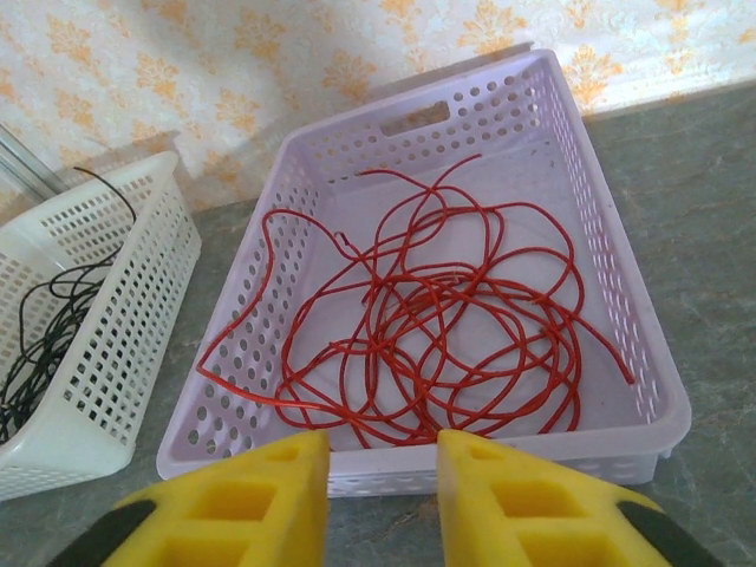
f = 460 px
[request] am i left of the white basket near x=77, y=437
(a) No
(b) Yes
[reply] (a)
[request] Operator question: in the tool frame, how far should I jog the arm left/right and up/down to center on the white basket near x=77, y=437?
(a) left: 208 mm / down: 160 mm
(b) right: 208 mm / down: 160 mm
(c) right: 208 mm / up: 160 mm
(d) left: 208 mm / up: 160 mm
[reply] (a)
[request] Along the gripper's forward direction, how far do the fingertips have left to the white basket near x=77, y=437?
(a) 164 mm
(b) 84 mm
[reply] (a)
